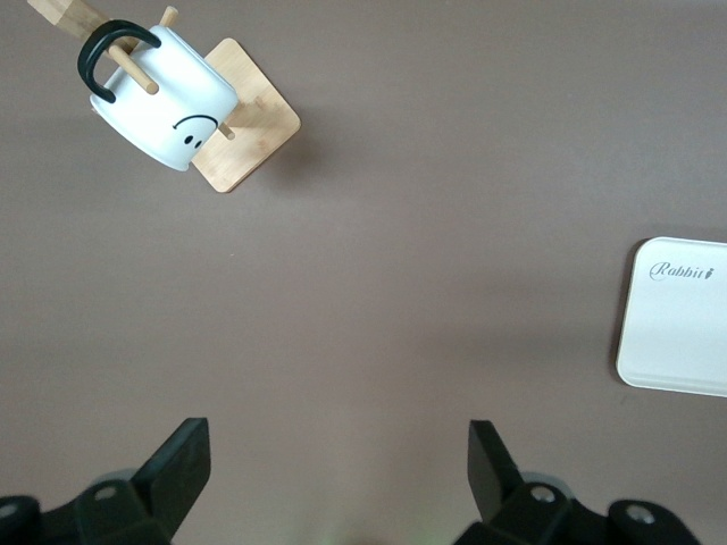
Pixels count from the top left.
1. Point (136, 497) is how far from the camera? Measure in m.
0.10
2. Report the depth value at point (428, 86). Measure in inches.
24
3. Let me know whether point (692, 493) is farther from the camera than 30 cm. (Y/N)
Y
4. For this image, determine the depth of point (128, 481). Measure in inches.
4
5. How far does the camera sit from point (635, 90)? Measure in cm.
60
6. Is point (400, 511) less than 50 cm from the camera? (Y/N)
N
